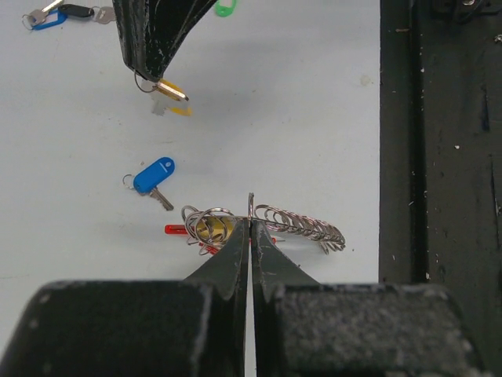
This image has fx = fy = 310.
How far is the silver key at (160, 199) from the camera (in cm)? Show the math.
True span ≈ 3.0 cm
Endpoints: (152, 190), (170, 211)
Span in the image = √((170 − 152)² + (211 − 190)²) = 28 px
Distance = focal length × true span ÷ span in the image = 310 × 3.0 ÷ 28 = 33.2 cm
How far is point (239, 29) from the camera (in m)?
0.363
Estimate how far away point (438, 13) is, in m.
0.336
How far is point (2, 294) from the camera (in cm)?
31.1
